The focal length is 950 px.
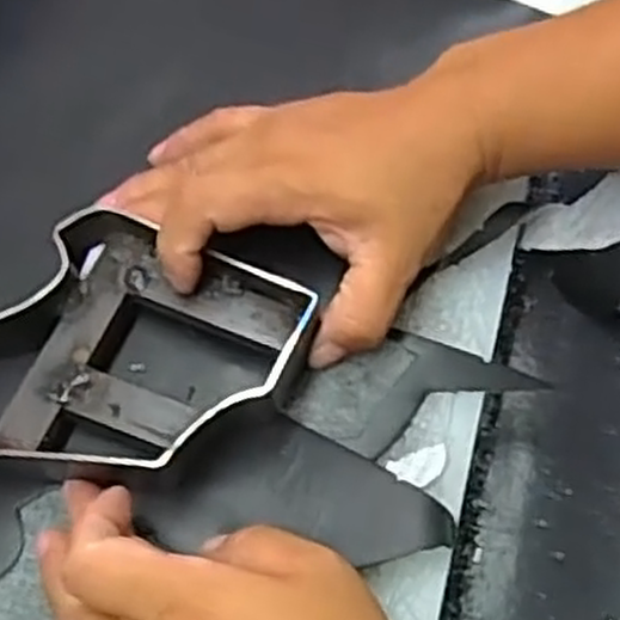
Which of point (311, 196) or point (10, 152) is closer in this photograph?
point (311, 196)

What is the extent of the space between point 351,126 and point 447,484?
14.6cm

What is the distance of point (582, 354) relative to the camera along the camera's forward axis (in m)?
0.422

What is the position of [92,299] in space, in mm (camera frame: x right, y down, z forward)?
(-88, -4, 388)

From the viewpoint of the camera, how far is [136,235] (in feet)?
1.307

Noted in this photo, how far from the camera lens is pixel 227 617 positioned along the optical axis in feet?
0.939

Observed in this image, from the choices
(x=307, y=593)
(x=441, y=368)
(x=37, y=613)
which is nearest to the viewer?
(x=307, y=593)

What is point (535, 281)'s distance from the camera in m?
0.441

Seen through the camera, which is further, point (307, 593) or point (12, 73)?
point (12, 73)

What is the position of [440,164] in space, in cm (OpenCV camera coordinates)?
(5.1, -5.7, 37.5)

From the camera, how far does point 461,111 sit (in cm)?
37.7

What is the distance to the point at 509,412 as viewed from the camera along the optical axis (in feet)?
1.344

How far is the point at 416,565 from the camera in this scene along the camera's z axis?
1.127 feet

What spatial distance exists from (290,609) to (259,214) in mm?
154

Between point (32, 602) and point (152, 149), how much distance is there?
20.3 cm

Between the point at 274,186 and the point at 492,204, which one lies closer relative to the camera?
the point at 274,186

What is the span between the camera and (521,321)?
432 mm

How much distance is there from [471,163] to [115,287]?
0.499 feet

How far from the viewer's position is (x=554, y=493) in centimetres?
38.5

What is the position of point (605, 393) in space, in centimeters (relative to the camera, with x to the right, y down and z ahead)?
(13.0, 3.7, 41.1)

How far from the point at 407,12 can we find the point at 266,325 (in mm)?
198

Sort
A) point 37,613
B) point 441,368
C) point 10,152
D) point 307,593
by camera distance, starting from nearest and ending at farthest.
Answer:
1. point 307,593
2. point 37,613
3. point 441,368
4. point 10,152

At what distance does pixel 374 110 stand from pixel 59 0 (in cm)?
20.1
